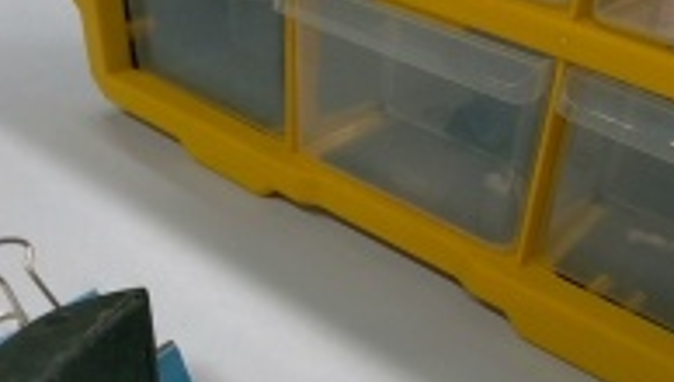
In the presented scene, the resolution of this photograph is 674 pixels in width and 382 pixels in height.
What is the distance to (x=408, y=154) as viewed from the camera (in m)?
0.303

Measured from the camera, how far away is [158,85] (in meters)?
0.401

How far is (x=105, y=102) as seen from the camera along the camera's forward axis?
43.9 cm

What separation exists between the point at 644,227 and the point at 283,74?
0.168 m

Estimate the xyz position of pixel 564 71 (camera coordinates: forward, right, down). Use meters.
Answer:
(0.237, 0.073, -0.038)

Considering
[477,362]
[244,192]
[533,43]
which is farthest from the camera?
[244,192]

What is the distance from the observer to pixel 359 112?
0.313 meters

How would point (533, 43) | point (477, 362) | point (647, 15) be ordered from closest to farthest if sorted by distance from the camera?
point (647, 15) < point (533, 43) < point (477, 362)

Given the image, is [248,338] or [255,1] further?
[255,1]

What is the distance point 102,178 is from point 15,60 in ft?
0.497

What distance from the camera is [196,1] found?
1.190 ft

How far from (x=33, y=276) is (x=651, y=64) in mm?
232

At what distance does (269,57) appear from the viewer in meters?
0.342

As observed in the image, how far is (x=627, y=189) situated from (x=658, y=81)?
4.1 cm

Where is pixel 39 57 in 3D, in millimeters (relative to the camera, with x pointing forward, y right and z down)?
(487, -172, -77)

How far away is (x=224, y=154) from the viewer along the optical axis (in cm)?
36.6

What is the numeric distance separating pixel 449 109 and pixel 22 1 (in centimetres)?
39.2

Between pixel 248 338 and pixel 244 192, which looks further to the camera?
pixel 244 192

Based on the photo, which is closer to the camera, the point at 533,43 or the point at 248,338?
the point at 533,43

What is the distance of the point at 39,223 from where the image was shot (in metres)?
0.338

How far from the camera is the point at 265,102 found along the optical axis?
1.170 ft

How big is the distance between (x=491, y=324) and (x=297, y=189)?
107 mm

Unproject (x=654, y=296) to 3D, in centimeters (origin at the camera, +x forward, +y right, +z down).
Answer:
(24.8, 11.1, 3.6)
